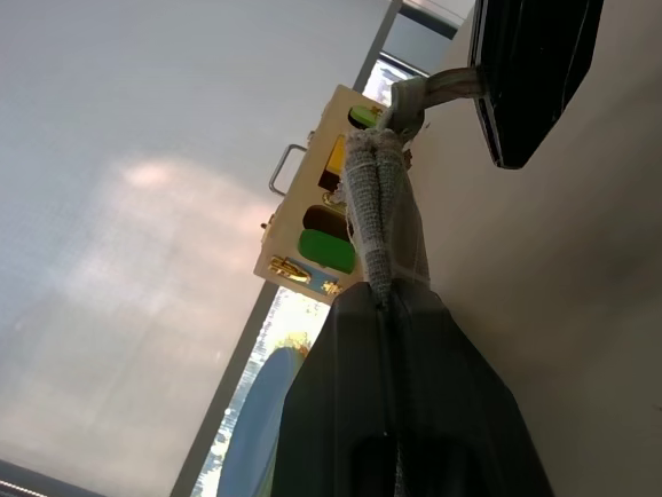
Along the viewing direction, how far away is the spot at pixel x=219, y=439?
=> 78.2 centimeters
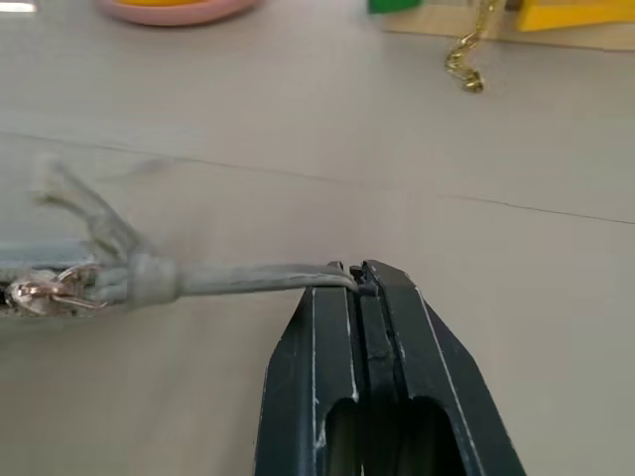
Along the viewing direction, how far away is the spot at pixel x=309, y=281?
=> 8.1 centimeters
